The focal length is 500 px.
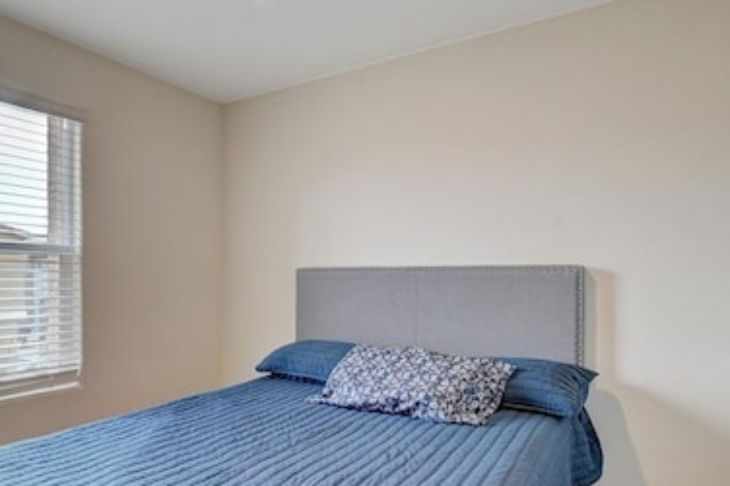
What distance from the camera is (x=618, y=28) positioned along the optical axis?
2.35 metres

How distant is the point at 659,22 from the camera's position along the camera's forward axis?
2275 millimetres

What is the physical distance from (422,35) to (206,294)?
2.04m

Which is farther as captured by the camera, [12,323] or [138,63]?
[138,63]

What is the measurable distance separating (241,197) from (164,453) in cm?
216

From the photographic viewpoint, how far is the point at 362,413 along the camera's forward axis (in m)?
1.99

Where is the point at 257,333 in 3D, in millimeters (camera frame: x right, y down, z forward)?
(-731, 613, 3263)

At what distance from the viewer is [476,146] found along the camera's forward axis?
2612mm

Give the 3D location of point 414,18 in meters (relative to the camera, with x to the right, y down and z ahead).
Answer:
(0.22, -1.05, 2.47)

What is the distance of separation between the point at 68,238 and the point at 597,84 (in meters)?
2.66

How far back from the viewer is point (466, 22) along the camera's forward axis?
2526mm

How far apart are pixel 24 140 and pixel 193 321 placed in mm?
1388

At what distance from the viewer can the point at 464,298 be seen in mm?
2496

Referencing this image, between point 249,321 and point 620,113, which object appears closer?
point 620,113

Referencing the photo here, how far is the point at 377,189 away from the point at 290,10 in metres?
1.00

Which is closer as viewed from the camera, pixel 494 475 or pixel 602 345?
pixel 494 475

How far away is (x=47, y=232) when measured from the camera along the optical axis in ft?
7.98

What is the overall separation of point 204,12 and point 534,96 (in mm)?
1595

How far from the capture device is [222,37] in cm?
260

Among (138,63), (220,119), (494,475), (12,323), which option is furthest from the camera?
(220,119)

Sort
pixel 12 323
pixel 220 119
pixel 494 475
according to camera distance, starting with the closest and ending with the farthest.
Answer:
pixel 494 475 < pixel 12 323 < pixel 220 119

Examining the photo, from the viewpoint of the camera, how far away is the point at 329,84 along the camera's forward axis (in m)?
3.10

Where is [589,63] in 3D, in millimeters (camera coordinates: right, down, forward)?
(999, -796, 2392)
